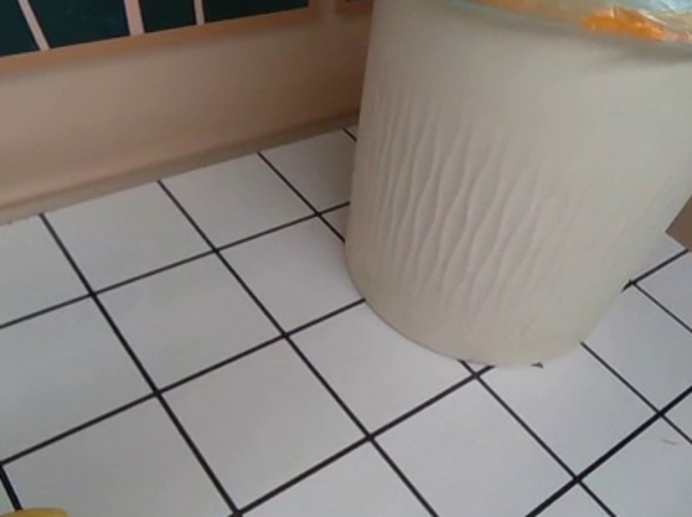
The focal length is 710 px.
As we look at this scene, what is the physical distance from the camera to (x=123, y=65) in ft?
1.89

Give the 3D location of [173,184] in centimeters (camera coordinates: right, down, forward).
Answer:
(-14.7, -6.3, 61.6)

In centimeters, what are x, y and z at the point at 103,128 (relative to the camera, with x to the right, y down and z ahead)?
(-20.2, -10.8, 60.3)

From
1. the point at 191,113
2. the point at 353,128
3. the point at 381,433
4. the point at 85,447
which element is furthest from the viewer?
the point at 353,128

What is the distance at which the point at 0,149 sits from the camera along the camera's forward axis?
559 mm

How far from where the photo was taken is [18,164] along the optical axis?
1.889 feet

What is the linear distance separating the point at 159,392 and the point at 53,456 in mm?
74

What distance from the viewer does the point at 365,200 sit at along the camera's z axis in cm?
50.1

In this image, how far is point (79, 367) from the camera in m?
0.47

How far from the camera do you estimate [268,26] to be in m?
0.64

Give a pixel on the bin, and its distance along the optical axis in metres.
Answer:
(554, 176), 0.387 metres

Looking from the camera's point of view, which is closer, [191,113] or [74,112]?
[74,112]

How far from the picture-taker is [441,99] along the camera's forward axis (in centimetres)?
38.5

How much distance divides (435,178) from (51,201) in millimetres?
331

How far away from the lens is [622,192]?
39.9cm

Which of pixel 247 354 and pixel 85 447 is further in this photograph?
pixel 247 354

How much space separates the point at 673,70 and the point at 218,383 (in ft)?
1.07

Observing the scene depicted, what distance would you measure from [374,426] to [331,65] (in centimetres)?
39.5
